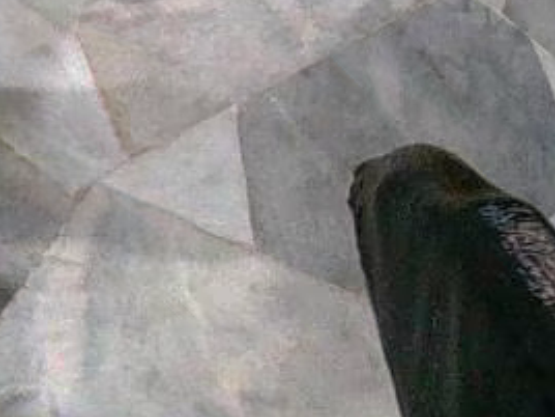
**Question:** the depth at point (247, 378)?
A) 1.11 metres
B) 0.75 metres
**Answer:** B

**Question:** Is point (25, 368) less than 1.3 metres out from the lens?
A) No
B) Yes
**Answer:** B

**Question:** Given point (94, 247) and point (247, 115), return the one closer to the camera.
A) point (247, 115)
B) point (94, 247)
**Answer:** B

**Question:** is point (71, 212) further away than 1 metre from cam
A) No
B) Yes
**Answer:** A

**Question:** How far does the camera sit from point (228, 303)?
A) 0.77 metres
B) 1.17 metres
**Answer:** A

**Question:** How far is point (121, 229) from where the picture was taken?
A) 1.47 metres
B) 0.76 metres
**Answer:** B

